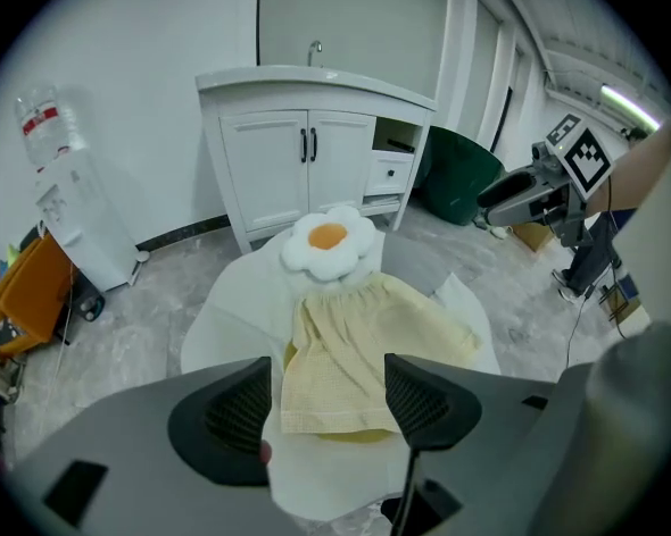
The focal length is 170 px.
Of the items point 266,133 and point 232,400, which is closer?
point 232,400

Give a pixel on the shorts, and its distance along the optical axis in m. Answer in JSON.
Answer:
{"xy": [354, 345], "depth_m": 0.339}

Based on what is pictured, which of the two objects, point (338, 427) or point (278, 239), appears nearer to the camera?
point (338, 427)

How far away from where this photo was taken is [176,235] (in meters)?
0.888

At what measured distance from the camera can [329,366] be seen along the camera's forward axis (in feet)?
1.020

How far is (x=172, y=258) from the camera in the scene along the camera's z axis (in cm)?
82.9

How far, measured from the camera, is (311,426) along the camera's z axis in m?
0.233

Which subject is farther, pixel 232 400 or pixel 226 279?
pixel 226 279

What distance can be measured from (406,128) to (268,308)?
103.7 cm

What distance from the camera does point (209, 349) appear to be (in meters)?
0.313

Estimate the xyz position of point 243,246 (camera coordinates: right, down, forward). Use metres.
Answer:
(-0.409, -0.096, 0.711)

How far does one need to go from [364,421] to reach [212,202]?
123.7 centimetres

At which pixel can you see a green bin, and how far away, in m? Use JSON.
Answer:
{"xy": [463, 173], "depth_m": 0.932}

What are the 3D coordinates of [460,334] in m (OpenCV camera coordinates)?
(0.314, 0.165, 0.362)

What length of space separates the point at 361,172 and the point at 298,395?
83.1 cm

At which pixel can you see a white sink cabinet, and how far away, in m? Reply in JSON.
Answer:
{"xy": [307, 151], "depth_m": 0.565}

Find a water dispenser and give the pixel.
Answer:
[65, 197]

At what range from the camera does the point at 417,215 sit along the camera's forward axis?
1.316m

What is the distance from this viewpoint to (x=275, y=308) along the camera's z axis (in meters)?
0.439

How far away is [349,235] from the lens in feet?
1.799

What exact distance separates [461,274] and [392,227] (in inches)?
20.33
